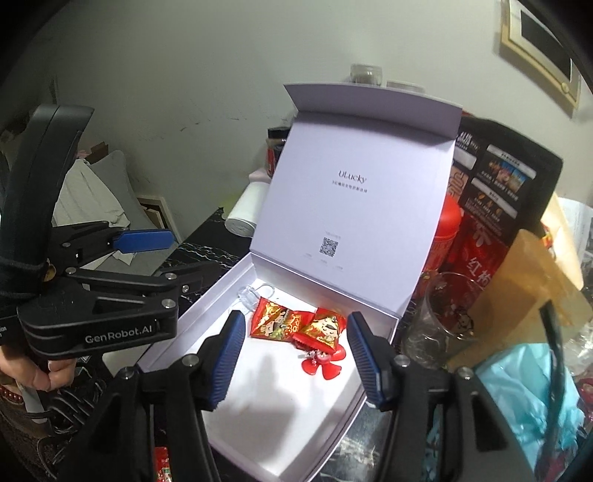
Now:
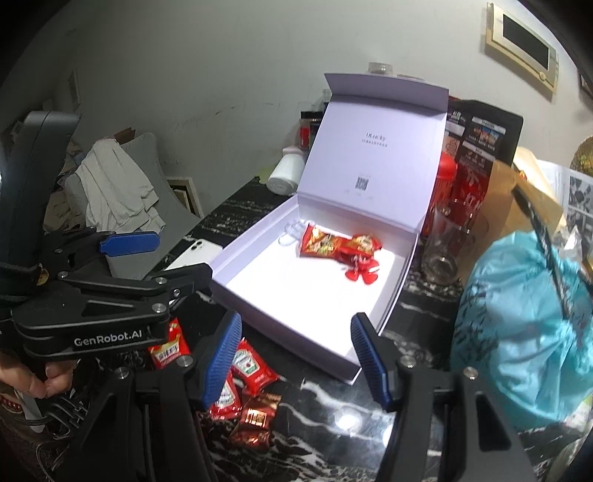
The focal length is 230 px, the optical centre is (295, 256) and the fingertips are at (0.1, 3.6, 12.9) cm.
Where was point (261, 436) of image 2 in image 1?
out of view
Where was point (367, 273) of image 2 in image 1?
[328, 364]
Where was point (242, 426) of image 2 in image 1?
out of view
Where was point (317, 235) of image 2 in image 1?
[271, 310]
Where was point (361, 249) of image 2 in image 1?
[321, 339]
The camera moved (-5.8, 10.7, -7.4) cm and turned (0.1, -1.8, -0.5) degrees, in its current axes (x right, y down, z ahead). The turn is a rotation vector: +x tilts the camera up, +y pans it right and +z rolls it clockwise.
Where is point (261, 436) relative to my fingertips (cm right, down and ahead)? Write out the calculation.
Same point in image 1: out of view, so can't triangulate
Depth by eye ≈ 17.3 cm
Right of the camera ≈ -3.3 cm
Down from the camera ≈ 17.7 cm
Offset = (right, down, depth) - fingertips = (-3.3, 17.7, 17.3) - (0.1, 3.6, 12.9) = (-3.4, 14.1, 4.4) cm
Would closing now pinch that exact spot? no
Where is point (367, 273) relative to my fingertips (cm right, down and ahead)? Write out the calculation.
Same point in image 1: (328, 364)
Lens distortion: too large to triangulate
Depth by eye ≈ 32.2 cm
Right of the camera ≈ 10.4 cm
Down from the camera ≈ 2.4 cm
Offset = (right, down, depth) - fingertips = (10.4, 2.4, 32.2) - (0.1, 3.6, 12.9) = (10.3, -1.2, 19.3) cm
Would closing now pinch that exact spot? no
